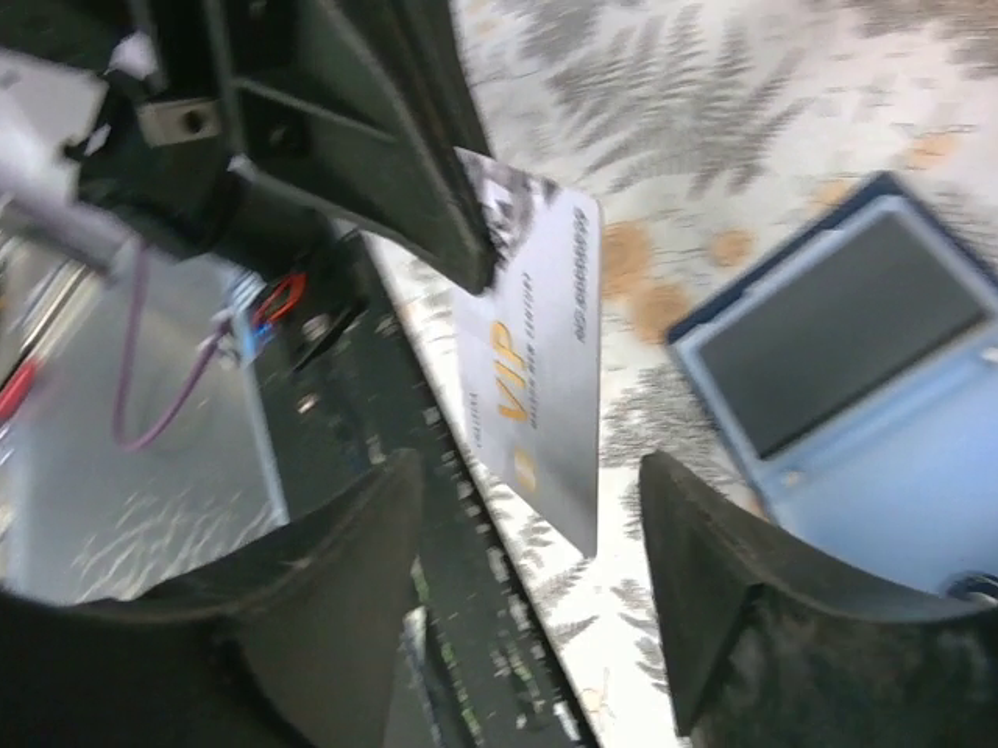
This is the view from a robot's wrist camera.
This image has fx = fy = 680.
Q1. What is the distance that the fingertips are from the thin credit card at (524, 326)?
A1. Something like 31 mm.

